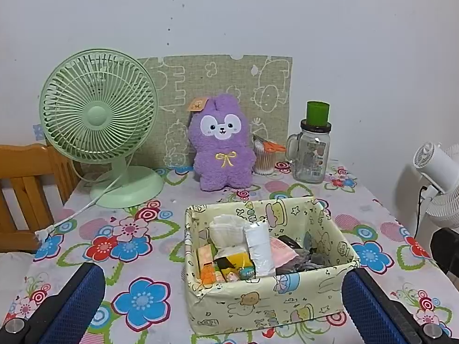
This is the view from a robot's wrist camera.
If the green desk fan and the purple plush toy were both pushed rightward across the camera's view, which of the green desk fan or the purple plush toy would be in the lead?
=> the purple plush toy
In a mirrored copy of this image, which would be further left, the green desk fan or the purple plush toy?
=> the purple plush toy
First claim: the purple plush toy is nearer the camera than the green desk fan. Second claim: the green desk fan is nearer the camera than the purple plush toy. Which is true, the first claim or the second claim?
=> the second claim
